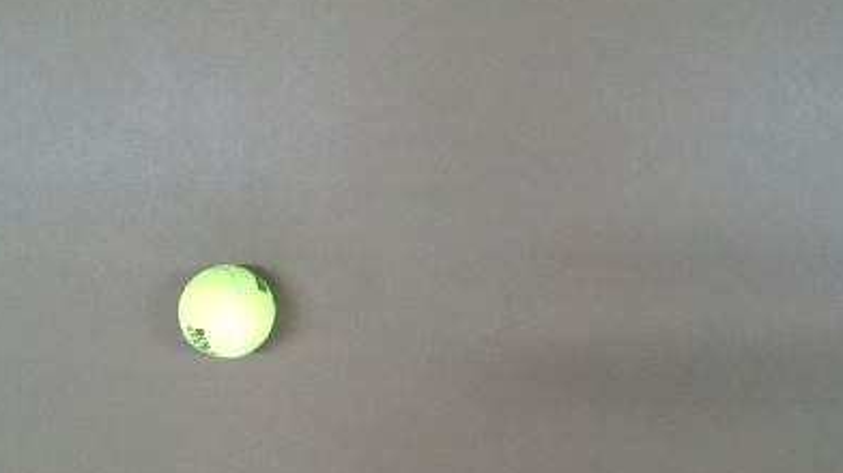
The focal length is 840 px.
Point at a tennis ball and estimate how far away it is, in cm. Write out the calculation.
Location: (229, 302)
Opposite edges: (179, 311), (274, 311)
Span in the image = 274 - 179 = 95 px
True span ≈ 6.7 cm
Distance from the camera = focal length * true span / span in the image = 840 * 6.7 / 95 = 59.2 cm
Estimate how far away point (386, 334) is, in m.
0.650
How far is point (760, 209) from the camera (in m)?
0.642
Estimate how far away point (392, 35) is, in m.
0.624
